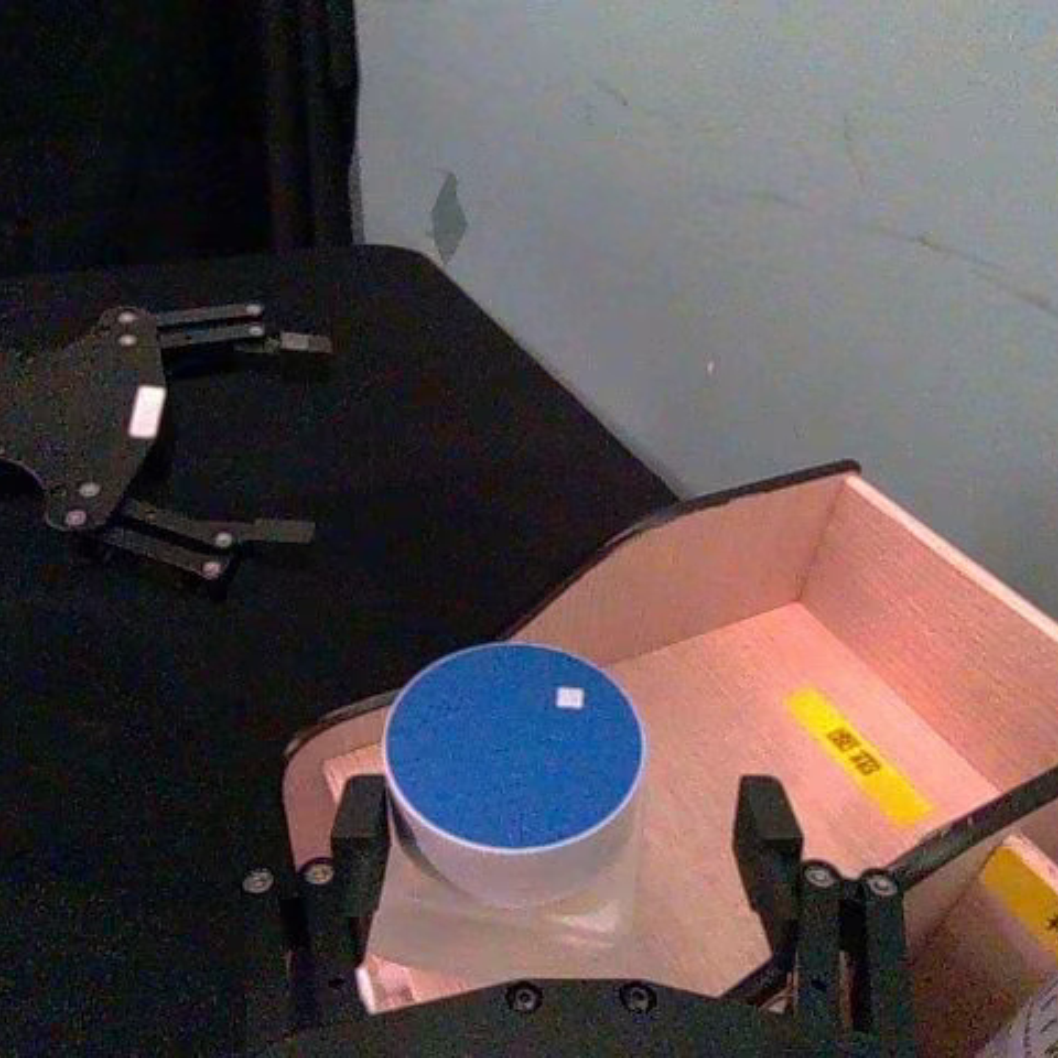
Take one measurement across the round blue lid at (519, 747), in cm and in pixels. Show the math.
Physical size ≈ 4.7 cm
Opposite edges: (384, 747), (644, 747)
Size in pixels = 644 - 384 = 260 px
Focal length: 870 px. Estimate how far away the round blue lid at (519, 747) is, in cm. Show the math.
Distance from the camera = focal length × physical size / size in pixels = 870 × 4.7 / 260 = 15.7 cm
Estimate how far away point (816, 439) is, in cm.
40.2
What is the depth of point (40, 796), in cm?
31.5
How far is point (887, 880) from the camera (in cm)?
13.4
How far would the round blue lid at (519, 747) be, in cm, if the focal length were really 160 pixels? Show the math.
Distance from the camera = focal length × physical size / size in pixels = 160 × 4.7 / 260 = 2.9 cm
